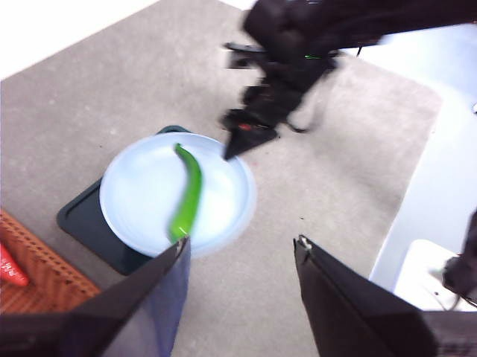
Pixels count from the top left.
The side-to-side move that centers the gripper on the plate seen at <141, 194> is 140 millimeters to the left.
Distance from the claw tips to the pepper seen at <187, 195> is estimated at 345 millimeters.
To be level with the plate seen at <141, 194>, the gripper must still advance 314 millimeters.
